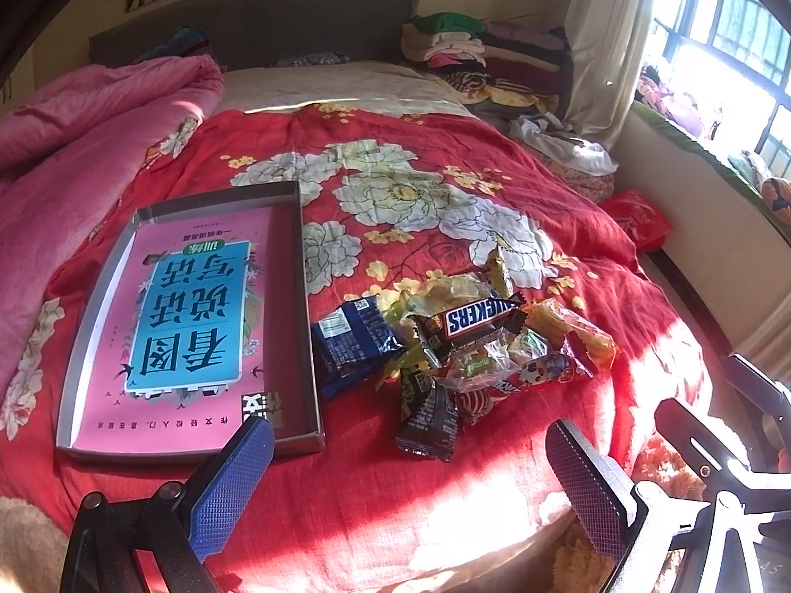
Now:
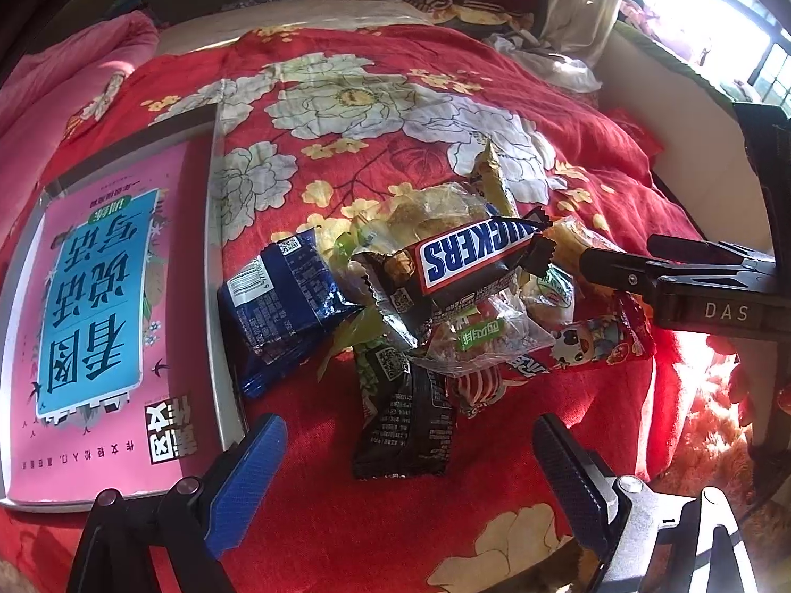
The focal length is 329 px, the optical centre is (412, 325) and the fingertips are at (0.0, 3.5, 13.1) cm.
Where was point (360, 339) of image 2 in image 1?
[406, 366]
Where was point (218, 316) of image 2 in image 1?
[311, 343]
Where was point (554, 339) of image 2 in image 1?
[521, 368]
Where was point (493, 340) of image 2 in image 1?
[486, 372]
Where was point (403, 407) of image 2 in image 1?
[429, 407]
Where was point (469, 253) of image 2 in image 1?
[473, 318]
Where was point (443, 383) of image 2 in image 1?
[454, 399]
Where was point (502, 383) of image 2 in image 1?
[490, 399]
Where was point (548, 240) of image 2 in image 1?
[522, 312]
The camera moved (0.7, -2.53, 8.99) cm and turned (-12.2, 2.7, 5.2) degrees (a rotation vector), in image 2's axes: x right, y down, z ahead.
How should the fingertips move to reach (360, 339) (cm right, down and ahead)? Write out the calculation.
Same point in image 1: (406, 366)
Lens distortion: small
Corrected for the turn = (406, 366) rotated by (12.2, -2.7, -5.2) degrees = (391, 297)
Shift in y = 297 - 339 = -42 px
Pixels from centre = 297 - 325 = -28 px
Depth = (focal length × move down - pixels from centre × move ahead) / shift = (329 × (-2.53) - (-28) × 8.99) / (-42) = (-832.37 - (-251.72)) / (-42) = -580.65 / (-42) = 13.8 cm
Right of the camera = (x - centre x) × depth / focal length = (360 - 412) × 13.8 / 329 = -2.2 cm
Down from the camera = (y - centre y) × depth / focal length = (339 - 325) × 13.8 / 329 = 0.6 cm
Offset = (right, down, depth) - fingertips = (-2.2, 0.6, 13.8) - (0.0, 3.5, 13.1) = (-2.2, -2.9, 0.7) cm
Between the fingers? no
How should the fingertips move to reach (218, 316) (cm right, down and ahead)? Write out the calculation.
Same point in image 1: (311, 343)
Lens distortion: too large to triangulate
Depth by eye ≈ 13.8 cm
Right of the camera ≈ -9.3 cm
Down from the camera ≈ -0.4 cm
Offset = (right, down, depth) - fingertips = (-9.3, -0.4, 13.8) - (0.0, 3.5, 13.1) = (-9.3, -3.9, 0.7) cm
Between the fingers? no
